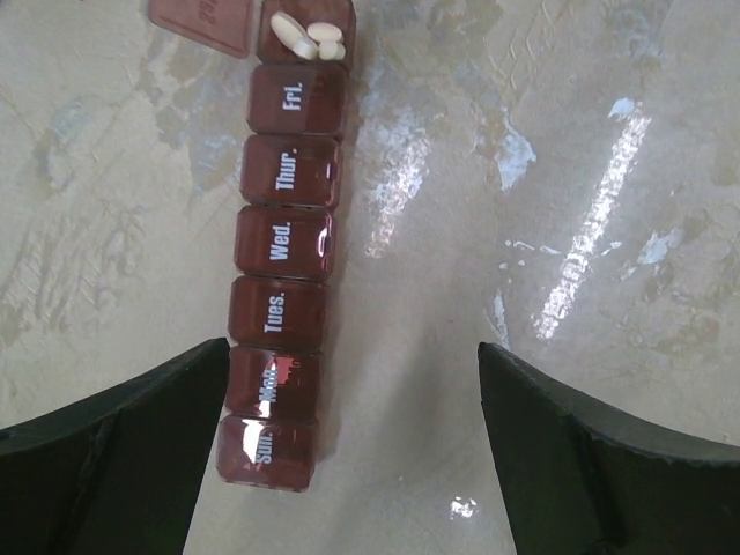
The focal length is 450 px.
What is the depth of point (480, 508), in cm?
19.2
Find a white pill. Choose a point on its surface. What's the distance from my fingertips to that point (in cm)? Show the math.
Where the fingertips would meet: at (352, 355), depth ≈ 14.8 cm
White pill: at (319, 31), depth ≈ 18.1 cm
Forward = object depth − fingertip depth = 18.1 − 14.8 = 3.3 cm
Right of the fingertips ≈ -1.5 cm
Down from the fingertips ≈ -12.5 cm
Distance = √(forward² + right² + down²) = √(3.3² + (-1.5)² + (-12.5)²) = 13.0 cm
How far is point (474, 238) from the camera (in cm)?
19.2
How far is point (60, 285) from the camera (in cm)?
21.7
